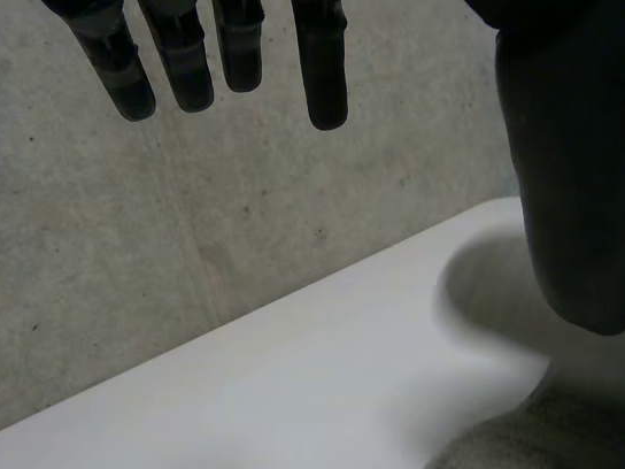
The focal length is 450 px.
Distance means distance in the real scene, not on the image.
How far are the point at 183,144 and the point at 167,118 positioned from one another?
0.039 meters

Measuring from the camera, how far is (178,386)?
523 mm

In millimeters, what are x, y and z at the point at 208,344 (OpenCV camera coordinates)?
(-141, 150, 620)

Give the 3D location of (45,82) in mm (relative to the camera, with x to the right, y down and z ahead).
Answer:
(-323, -185, 552)

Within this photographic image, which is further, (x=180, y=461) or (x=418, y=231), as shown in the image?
(x=418, y=231)

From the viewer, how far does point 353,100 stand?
78.1 centimetres

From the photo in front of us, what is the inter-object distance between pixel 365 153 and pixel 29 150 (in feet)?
1.653

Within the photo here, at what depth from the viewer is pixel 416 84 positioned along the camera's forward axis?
85.4 cm

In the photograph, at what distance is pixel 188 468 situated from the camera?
378 millimetres

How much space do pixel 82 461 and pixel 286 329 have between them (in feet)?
0.882

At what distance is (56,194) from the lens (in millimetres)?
563

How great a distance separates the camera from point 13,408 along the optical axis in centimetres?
54.8

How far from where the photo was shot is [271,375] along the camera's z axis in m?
0.494

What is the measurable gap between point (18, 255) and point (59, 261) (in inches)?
1.67

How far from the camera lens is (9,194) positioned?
0.539m

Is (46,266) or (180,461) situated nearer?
(180,461)

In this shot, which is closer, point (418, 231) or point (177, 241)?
point (177, 241)

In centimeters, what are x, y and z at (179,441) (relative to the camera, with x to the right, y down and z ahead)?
(-12.2, 19.1, 41.8)

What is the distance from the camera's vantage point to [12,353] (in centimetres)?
54.7

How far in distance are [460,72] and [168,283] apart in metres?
0.700

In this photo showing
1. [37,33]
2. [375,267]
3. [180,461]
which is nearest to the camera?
[180,461]

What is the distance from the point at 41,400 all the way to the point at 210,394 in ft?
0.784

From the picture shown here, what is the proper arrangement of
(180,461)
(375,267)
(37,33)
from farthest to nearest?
1. (375,267)
2. (37,33)
3. (180,461)
